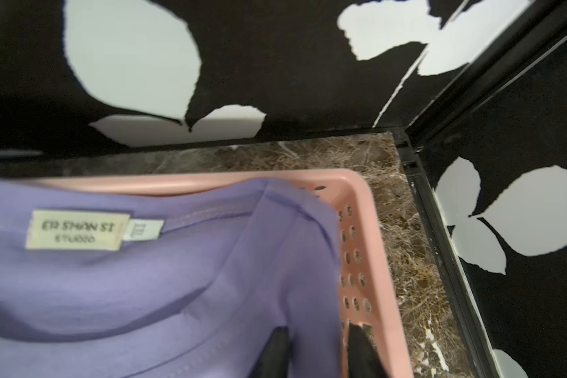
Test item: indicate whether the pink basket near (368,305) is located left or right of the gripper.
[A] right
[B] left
[A] right
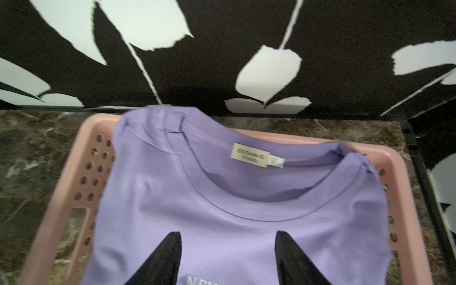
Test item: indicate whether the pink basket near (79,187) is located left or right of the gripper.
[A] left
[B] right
[A] left
